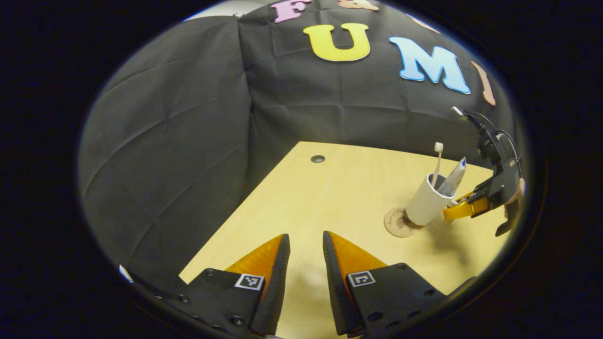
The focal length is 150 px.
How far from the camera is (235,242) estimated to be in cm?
32.2

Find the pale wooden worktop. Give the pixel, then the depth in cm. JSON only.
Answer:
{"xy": [330, 188], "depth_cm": 48.5}

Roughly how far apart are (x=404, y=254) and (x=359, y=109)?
682 mm

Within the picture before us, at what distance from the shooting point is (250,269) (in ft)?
0.25

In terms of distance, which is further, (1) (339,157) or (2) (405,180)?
(1) (339,157)

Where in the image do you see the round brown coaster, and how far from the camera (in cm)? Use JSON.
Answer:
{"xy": [398, 222], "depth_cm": 32.2}

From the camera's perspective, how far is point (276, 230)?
359 millimetres

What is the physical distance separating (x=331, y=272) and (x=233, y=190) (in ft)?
3.22

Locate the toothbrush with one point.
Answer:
(438,160)

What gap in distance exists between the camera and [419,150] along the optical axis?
0.58 m

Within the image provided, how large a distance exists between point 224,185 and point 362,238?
2.715 ft

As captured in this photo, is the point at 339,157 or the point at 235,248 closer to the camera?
the point at 235,248

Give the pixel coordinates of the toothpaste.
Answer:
(453, 178)

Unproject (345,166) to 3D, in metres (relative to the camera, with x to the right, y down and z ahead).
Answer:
(0.179, -0.024, 0.584)

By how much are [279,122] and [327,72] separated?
429 millimetres

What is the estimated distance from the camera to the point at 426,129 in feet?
1.69

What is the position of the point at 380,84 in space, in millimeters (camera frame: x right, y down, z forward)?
(369, -455, 514)

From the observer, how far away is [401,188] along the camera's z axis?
43.3 cm

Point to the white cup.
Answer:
(426, 202)

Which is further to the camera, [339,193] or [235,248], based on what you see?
[339,193]

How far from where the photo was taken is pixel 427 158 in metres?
0.55

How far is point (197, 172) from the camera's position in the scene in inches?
25.92
